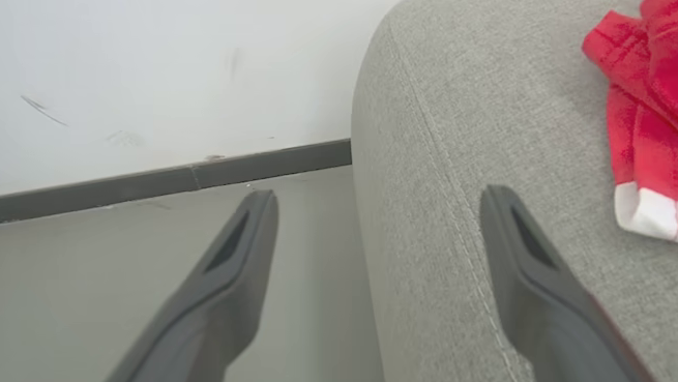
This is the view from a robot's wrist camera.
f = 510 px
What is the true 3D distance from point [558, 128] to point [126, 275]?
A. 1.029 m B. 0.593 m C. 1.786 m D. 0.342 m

B.

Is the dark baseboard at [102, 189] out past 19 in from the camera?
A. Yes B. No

A.

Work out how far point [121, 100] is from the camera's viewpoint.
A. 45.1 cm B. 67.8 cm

B.

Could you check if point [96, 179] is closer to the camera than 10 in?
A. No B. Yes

A.

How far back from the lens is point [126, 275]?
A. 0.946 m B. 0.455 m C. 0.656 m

C.

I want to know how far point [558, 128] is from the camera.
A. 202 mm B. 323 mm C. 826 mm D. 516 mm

A.

